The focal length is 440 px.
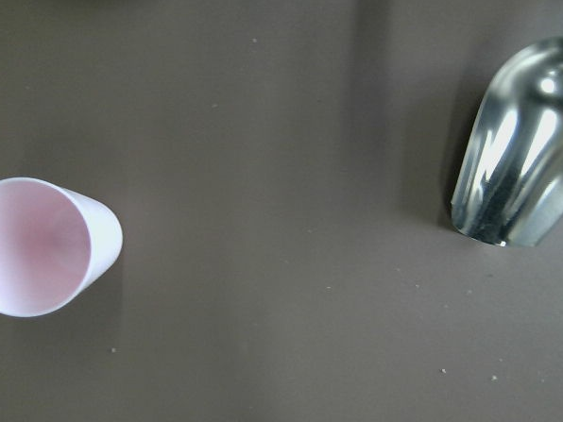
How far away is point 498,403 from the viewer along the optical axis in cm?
33.2

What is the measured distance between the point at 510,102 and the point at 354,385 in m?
0.231

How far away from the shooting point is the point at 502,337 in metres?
0.331

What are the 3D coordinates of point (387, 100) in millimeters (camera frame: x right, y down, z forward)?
(79, -83, 326)

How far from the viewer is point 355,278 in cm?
32.7

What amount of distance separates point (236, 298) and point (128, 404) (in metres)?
0.111

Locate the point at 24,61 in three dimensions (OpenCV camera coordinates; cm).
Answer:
(-18.7, -10.9, 31.6)

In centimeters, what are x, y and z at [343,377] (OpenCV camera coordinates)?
(4.6, 12.4, 32.8)

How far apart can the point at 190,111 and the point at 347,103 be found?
116mm

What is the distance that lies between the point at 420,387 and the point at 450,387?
0.022 m

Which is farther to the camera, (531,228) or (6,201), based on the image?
(531,228)

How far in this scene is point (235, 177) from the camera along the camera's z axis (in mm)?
323

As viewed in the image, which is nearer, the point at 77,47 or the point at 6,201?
the point at 6,201

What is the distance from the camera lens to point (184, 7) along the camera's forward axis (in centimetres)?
32.0

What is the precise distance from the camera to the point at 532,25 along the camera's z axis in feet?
1.078

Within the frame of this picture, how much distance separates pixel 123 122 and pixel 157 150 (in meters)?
0.032

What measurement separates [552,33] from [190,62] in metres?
0.273

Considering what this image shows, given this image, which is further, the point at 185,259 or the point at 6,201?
the point at 185,259

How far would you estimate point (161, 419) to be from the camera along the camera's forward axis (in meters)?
0.323

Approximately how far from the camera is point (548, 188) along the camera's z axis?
1.008ft

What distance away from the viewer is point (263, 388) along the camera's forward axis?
32.6cm
